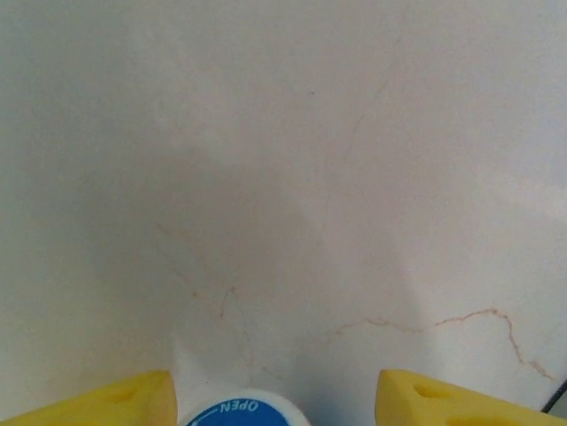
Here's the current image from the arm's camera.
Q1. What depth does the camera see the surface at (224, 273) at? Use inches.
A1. 3.7 inches.

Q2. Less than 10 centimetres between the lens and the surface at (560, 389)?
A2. No.

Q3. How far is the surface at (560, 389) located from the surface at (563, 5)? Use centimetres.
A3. 15.8 centimetres.

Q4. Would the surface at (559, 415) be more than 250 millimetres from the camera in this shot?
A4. No.

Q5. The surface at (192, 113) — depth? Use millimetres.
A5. 80 millimetres.

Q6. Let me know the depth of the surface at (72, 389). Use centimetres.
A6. 8.7 centimetres.

